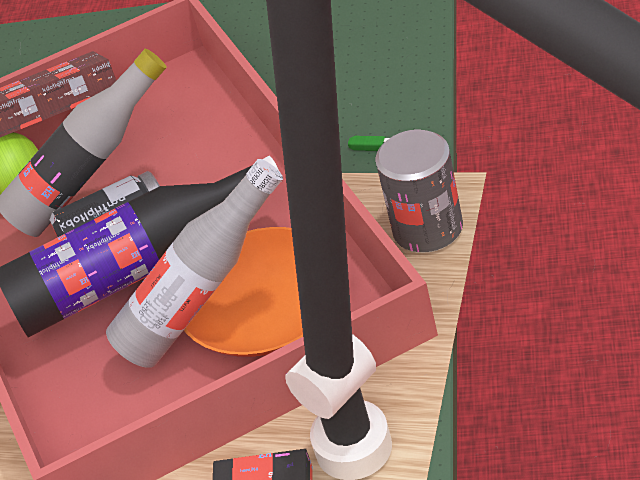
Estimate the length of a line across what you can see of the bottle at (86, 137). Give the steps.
True span: about 23.5 cm
Edges: (12, 223), (157, 56)
Apparent span = sqrt((157 - 12)^2 + (223 - 56)^2) = 221 px
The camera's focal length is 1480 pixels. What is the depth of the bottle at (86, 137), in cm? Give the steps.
Distance = focal length * true span / apparent span = 1480 * 23.5 / 221 = 157.4 cm
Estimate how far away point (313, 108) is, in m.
0.992
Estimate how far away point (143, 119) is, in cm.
176.8
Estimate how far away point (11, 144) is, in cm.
165.4
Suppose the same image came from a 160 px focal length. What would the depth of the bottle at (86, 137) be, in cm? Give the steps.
Distance = focal length * true span / apparent span = 160 * 23.5 / 221 = 17.0 cm
